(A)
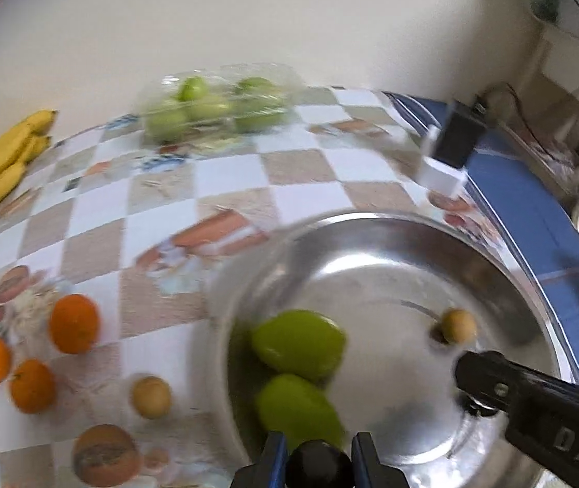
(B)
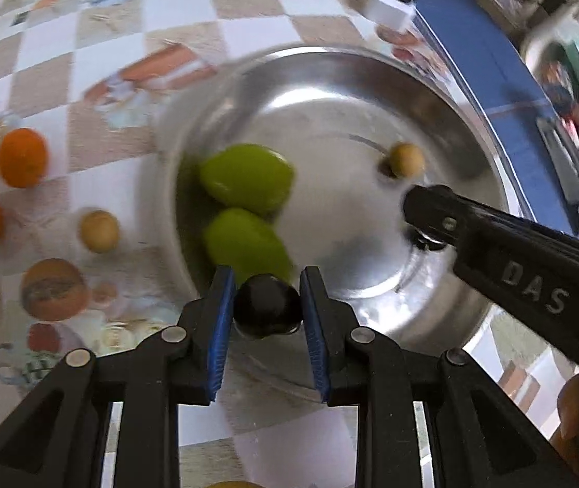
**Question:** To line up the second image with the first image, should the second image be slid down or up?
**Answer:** down

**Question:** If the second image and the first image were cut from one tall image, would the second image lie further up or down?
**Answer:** down

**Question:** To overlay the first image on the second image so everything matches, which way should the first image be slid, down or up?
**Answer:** up

